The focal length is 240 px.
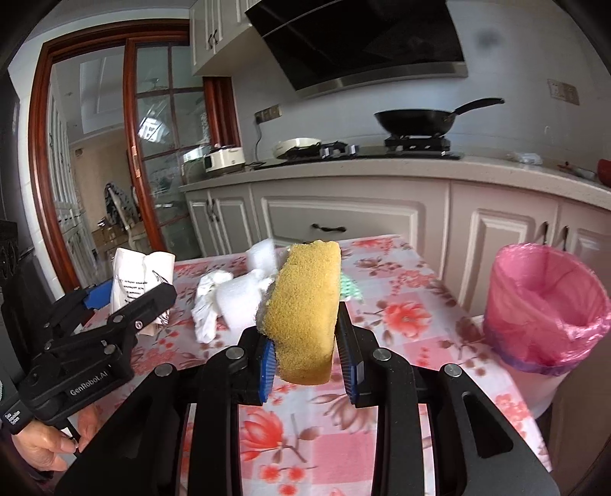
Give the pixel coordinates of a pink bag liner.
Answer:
(542,305)

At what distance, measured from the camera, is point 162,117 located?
1.278m

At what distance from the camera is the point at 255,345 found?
8.4 centimetres

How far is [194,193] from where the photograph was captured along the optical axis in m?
1.286

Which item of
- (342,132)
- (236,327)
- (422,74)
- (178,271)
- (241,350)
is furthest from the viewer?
(342,132)

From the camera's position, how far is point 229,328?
347mm

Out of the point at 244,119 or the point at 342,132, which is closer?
the point at 342,132

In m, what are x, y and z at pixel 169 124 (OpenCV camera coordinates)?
(-1.020, -0.952, 1.340)

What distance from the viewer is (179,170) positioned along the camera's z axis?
4.972 feet

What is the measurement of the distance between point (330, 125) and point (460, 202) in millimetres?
951

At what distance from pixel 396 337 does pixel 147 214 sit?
1.619m

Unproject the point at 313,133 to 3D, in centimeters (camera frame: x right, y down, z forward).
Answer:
(3.6, -70.1, 126.3)

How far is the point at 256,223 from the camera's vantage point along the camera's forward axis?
39.30 inches

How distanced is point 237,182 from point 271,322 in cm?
94.1

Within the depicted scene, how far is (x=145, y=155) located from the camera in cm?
126.5

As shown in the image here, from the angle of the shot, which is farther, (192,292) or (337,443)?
(192,292)

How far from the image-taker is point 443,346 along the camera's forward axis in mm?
249

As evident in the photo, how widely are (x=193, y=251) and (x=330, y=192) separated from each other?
1449mm
